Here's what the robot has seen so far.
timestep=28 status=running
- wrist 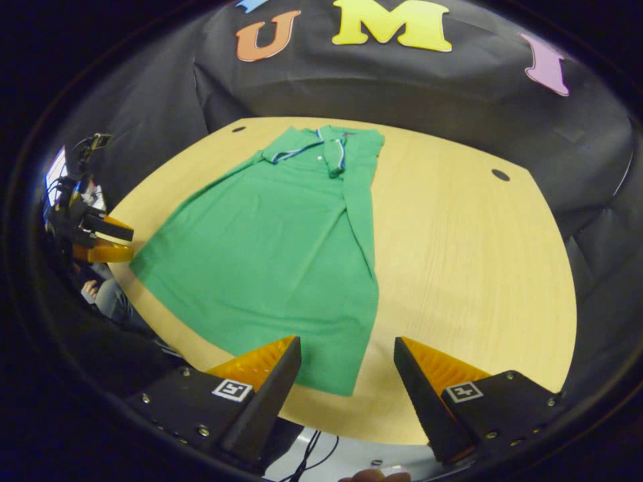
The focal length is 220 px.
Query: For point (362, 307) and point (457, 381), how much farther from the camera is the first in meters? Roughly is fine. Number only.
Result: 0.15
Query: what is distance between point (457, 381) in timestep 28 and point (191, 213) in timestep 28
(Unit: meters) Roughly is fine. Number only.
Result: 0.44
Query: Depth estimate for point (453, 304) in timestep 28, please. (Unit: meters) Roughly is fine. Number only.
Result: 0.20
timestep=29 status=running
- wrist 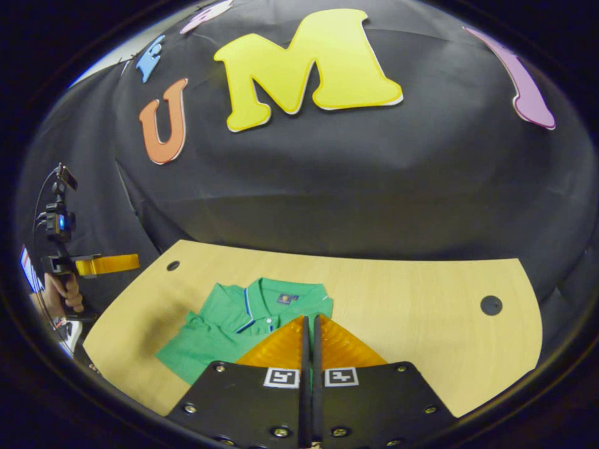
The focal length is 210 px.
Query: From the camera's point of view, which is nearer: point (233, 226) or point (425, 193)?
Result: point (425, 193)
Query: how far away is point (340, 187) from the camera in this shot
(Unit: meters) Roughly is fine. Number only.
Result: 0.36
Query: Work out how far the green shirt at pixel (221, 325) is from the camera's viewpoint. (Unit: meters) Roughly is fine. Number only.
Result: 0.32
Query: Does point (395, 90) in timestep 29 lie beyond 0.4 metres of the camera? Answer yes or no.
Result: No.
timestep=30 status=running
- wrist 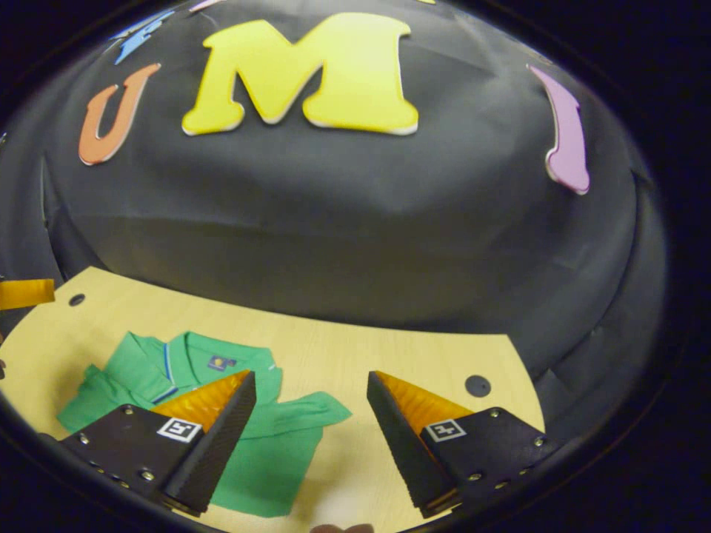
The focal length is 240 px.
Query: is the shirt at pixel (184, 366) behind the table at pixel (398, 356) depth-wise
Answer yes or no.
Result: No.
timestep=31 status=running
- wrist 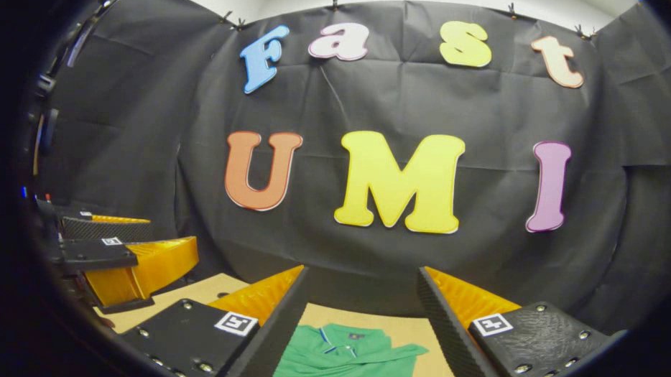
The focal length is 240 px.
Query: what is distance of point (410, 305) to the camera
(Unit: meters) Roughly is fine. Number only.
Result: 0.60
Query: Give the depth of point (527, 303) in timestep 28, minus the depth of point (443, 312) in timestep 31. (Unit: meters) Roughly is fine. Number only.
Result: 0.09
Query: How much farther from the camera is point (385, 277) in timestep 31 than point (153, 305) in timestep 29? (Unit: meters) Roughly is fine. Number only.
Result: 0.23
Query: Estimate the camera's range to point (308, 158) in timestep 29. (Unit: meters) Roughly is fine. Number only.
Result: 0.35
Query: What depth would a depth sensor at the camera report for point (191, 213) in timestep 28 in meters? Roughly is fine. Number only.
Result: 0.35
